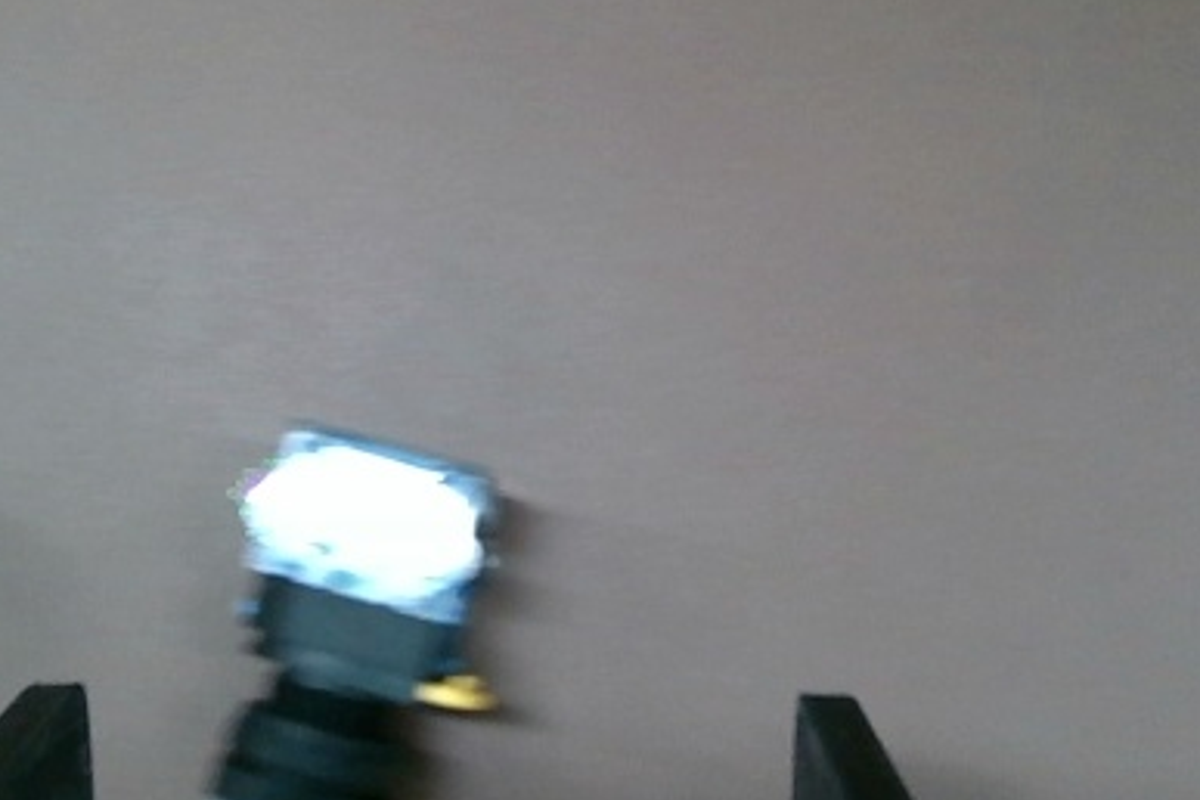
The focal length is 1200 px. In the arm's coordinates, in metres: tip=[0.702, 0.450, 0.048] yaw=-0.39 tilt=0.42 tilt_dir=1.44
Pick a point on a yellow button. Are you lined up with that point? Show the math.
Yellow button: pixel (333, 727)
Going straight down, the gripper lands at: (501, 702)
Error right in the image ≈ -0.023 m
Error up in the image ≈ -0.002 m
Image right, in the arm's axes = (cos(yaw), sin(yaw)) = (cos(-0.39), sin(-0.39)) = (0.925, -0.380)
Image up, in the arm's axes = (-sin(yaw), cos(yaw)) = (0.380, 0.925)
Move = error right * image right + error up * image up = -0.023 * (0.925, -0.380) + (-0.002) * (0.380, 0.925) = (-0.022, 0.007) m
Goal = tip + move = (0.702, 0.450) + (-0.022, 0.007) = (0.680, 0.457) m
Length of the move = sqrt((-0.022)^2 + 0.007^2) = 0.023 m
Lined up (within 0.02 m)? 0.023 >= 0.02, so no
